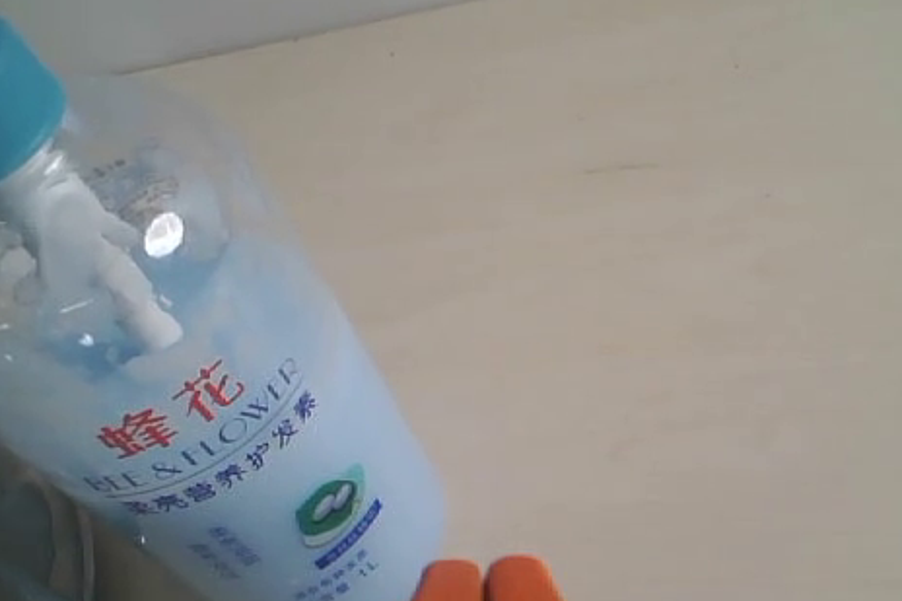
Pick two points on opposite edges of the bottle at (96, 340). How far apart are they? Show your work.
Real size: about 8.3 cm
Opposite edges: (12, 451), (241, 151)
Size in pixels = sqrt((241 - 12)^2 + (451 - 151)^2) = 377 px
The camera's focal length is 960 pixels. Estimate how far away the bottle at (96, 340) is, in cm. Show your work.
Distance = focal length * real size / size in pixels = 960 * 8.3 / 377 = 21.1 cm
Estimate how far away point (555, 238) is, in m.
0.402
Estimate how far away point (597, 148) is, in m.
0.425
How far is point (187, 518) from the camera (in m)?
0.236
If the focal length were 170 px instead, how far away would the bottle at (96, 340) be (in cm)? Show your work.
Distance = focal length * real size / size in pixels = 170 * 8.3 / 377 = 3.7 cm
